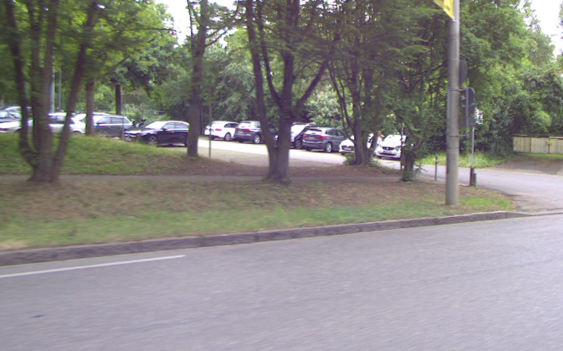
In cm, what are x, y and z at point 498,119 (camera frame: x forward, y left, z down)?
(2842, -1242, -309)

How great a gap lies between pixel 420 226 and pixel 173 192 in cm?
525

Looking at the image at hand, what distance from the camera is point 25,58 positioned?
35.4ft

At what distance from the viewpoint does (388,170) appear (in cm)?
2121

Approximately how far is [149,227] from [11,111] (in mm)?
4668

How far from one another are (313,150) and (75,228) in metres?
23.5

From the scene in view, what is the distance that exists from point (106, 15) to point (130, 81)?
43949 millimetres

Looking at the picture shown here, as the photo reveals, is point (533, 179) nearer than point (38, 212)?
No

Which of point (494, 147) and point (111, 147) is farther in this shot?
point (494, 147)

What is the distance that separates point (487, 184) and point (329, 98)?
846 inches

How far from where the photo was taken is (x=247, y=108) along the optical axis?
148ft

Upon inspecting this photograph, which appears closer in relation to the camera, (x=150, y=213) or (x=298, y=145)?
(x=150, y=213)

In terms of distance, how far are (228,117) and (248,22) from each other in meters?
33.5

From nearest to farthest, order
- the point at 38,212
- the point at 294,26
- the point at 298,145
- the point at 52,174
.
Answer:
the point at 38,212 < the point at 52,174 < the point at 294,26 < the point at 298,145

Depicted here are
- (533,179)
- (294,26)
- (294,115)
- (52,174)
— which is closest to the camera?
(52,174)

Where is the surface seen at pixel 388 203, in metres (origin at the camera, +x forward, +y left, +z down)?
(11.53, -2.44, 0.61)

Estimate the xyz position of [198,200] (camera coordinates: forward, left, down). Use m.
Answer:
(10.82, 1.75, 0.51)

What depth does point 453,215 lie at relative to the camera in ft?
34.3

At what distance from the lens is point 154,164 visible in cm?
1747

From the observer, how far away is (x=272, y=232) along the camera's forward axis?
839 cm

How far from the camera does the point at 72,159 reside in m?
16.7

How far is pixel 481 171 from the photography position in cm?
2278

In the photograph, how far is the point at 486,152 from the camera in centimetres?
2882
